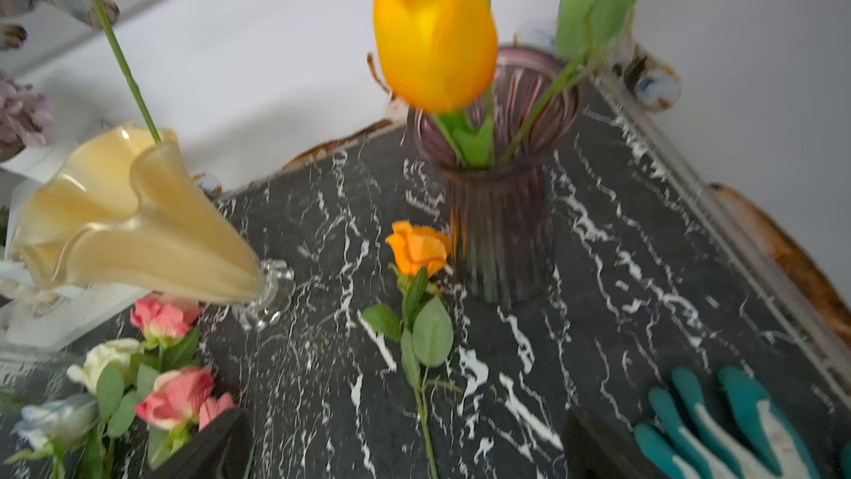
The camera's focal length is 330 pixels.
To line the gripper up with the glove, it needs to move 23 centimetres right.
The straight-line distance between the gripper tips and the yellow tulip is 9 centimetres.
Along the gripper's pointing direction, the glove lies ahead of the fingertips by 8 centimetres.
